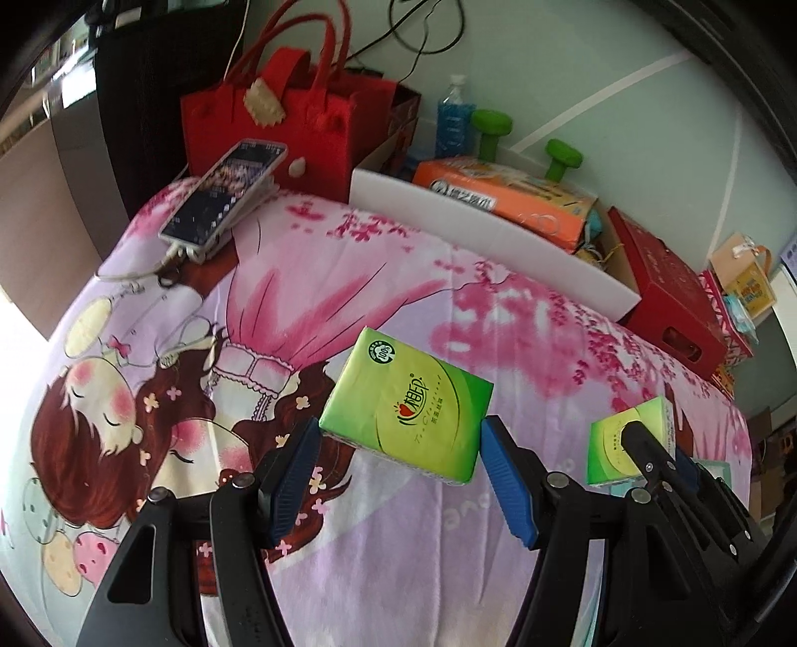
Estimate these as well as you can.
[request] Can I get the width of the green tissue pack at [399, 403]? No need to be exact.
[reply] 6 centimetres
